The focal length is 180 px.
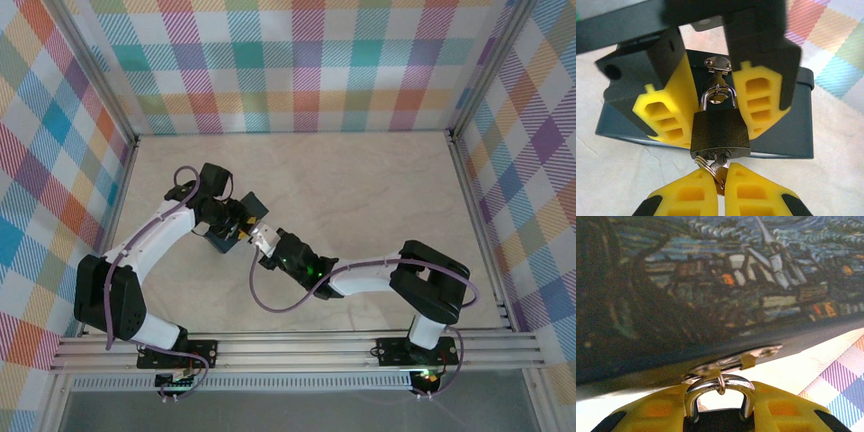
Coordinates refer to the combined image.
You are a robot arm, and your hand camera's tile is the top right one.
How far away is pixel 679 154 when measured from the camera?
24.2 cm

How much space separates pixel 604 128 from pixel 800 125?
5.83 inches

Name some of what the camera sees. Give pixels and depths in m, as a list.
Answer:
- grey key [721,168]: 0.086 m
- hasp [718,64]: 0.142 m
- padlock [720,135]: 0.093 m

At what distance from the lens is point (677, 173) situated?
0.730ft

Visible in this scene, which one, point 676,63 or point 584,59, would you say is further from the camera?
point 584,59

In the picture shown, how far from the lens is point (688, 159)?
24.0cm

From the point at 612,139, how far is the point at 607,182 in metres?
0.06

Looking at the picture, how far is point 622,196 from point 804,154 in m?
0.19

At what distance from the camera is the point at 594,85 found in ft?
0.94

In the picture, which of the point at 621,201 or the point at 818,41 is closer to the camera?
the point at 621,201

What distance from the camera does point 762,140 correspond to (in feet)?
0.43

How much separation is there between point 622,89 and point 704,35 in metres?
0.51

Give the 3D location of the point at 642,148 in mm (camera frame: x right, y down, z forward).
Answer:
(-101, 53, 234)

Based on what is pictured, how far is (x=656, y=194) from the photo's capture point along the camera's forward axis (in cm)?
6.4

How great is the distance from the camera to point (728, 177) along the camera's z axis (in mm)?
75

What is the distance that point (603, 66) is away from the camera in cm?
6.1

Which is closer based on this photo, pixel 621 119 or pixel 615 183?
pixel 621 119

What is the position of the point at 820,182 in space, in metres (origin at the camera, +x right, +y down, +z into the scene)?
(0.156, 0.113, 0.267)
